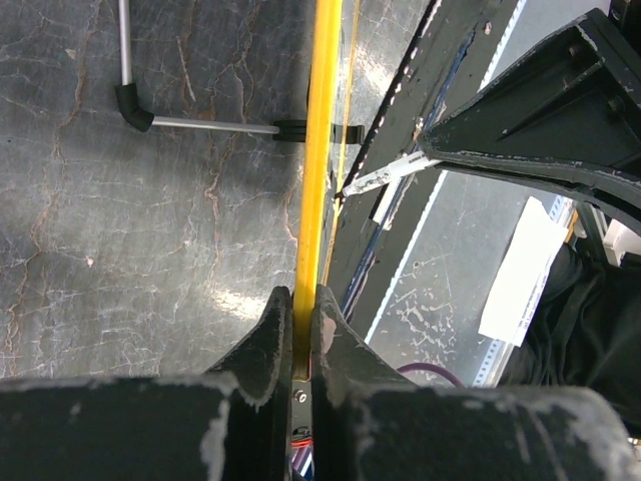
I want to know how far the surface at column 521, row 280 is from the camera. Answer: 68.0 cm
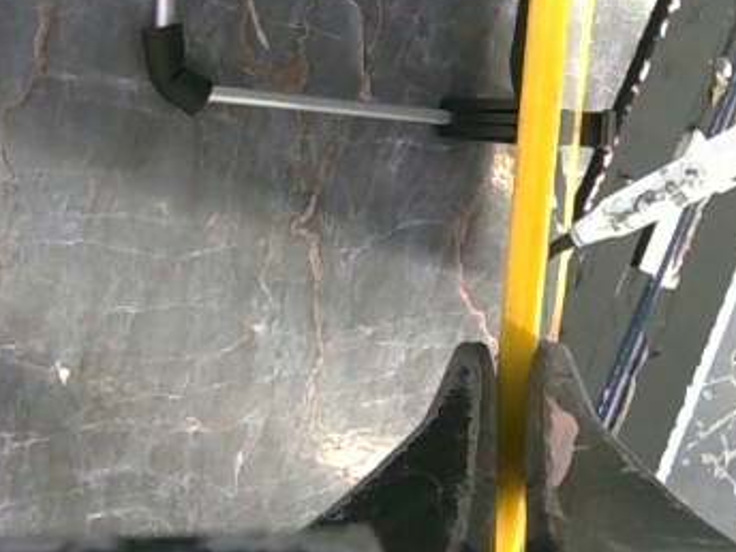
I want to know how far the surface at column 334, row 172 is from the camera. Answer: 30.4 cm
